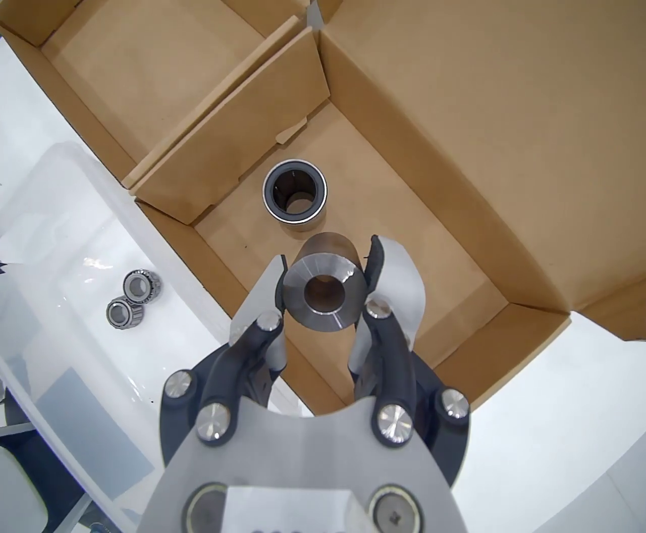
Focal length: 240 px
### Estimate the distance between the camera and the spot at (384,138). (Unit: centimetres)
21.5 cm

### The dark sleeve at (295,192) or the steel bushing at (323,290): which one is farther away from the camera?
The dark sleeve

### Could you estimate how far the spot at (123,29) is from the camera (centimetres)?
26.0 cm

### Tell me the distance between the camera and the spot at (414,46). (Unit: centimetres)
15.6 cm

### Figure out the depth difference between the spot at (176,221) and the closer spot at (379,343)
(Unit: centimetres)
16.1 cm

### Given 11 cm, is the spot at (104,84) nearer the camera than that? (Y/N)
N

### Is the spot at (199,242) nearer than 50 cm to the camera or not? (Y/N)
Y

